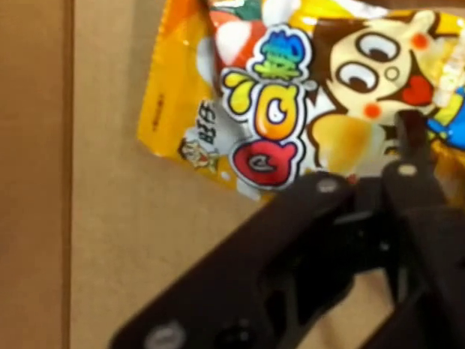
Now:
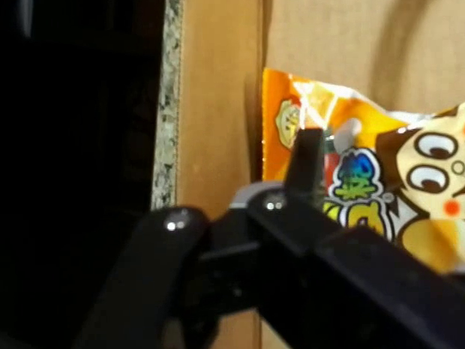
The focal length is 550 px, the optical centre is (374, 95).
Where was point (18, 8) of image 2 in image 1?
out of view
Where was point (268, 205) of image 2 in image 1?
on the gripper
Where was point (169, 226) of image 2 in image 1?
on the gripper
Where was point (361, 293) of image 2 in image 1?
on the gripper
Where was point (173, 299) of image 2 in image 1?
on the gripper
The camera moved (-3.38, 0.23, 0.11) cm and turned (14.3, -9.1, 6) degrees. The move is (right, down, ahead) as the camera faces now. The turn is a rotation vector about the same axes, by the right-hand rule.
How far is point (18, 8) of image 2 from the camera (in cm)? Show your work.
Same point in image 1: out of view, so can't triangulate
Depth ≈ 88.2 cm
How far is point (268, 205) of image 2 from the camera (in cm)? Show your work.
Same point in image 1: it moves with the camera, so can't triangulate
Depth ≈ 11.3 cm
